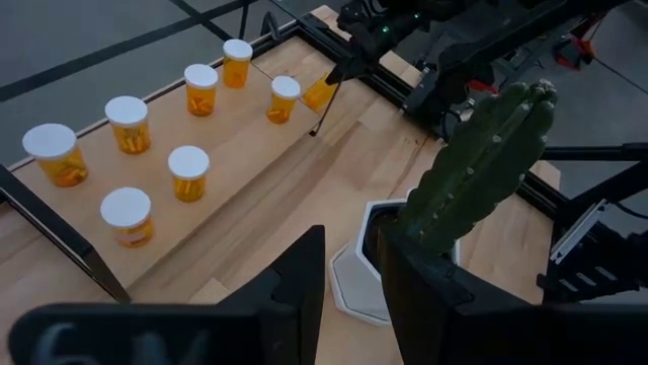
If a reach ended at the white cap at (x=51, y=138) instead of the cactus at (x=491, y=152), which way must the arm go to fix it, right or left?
right
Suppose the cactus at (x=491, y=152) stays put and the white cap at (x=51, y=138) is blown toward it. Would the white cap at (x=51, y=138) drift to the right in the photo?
yes
